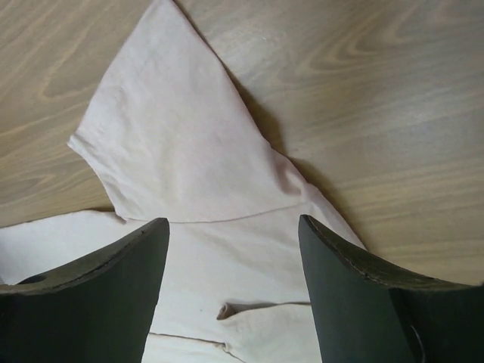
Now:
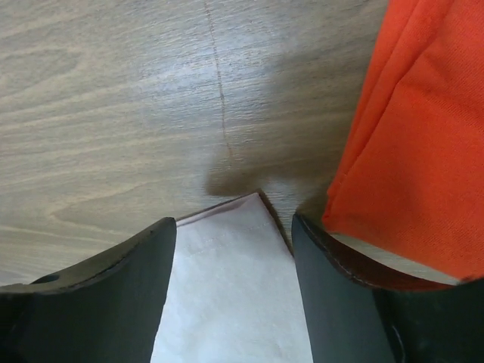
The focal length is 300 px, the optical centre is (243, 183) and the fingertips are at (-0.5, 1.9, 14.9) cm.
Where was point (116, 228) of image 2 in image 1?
[87, 83]
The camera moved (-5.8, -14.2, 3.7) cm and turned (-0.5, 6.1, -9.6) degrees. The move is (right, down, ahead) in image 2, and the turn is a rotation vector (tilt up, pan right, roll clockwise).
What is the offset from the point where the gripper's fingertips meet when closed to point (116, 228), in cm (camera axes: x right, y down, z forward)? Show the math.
In image 1: (87, 83)
Lens distortion: small
Corrected for the turn = (87, 83) rotated by (0.5, -6.1, 9.6) degrees = (64, 45)
Parallax in y = 45 - 228 = -183 px
Pixels from centre = 45 - 183 = -138 px
Depth = (focal length * move down - pixels from centre * move ahead) / parallax = (300 * (-14.2) - (-138) * 3.7) / (-183) = (-4260 - (-510.6)) / (-183) = -3749.4 / (-183) = 20.5 cm
Right of the camera = (x - centre x) * depth / focal length = (116 - 243) * 20.5 / 300 = -8.7 cm
Down from the camera = (y - centre y) * depth / focal length = (228 - 183) * 20.5 / 300 = 3.1 cm
Offset = (right, down, depth) - fingertips = (-8.7, 3.1, 20.5) - (-0.5, 1.9, 14.9) = (-8.2, 1.2, 5.6) cm
Between the fingers? no
